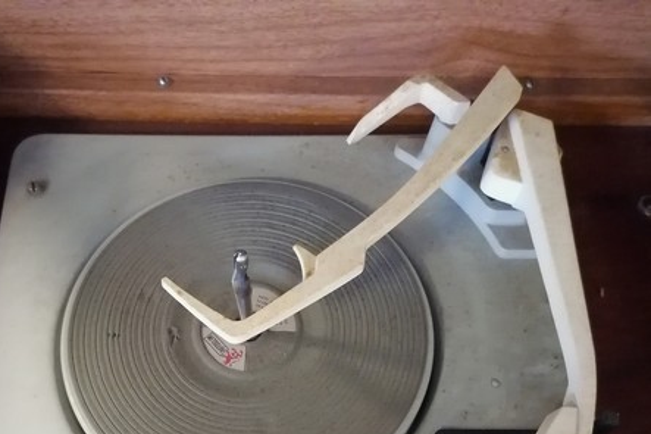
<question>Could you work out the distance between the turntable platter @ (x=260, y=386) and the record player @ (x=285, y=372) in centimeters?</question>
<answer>roughly 1.7 centimeters</answer>
